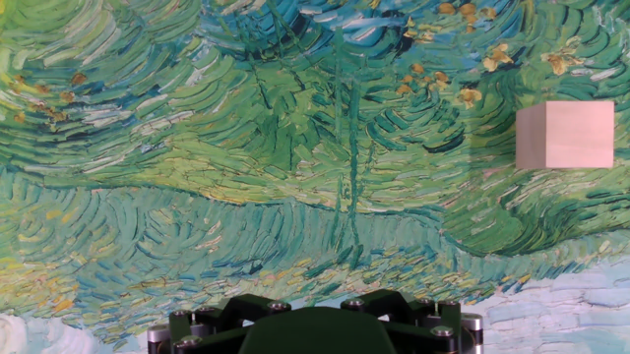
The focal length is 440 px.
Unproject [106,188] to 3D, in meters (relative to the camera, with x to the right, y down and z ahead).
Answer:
(-0.211, 0.005, 0.443)

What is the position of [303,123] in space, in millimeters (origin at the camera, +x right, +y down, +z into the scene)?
(-15, -60, 445)

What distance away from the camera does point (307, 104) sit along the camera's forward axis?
1.460 feet

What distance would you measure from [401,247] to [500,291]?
11.0cm

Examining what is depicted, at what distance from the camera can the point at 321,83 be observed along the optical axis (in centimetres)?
44.5

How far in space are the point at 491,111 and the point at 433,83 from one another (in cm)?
6.5

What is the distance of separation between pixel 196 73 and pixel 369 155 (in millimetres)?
191

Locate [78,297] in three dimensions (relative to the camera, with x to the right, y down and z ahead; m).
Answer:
(-0.240, 0.114, 0.445)

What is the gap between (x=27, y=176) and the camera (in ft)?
1.447

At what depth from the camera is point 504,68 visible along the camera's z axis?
44.7cm

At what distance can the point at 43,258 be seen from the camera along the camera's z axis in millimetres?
443

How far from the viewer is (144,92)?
0.441 m

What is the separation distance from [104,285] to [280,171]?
8.20 inches

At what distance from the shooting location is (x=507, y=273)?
45.1 cm

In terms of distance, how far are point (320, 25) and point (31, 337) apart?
16.77 inches

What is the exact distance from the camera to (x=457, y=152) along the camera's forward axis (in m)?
0.448

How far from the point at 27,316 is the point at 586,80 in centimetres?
61.0

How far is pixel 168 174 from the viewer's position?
44.4cm
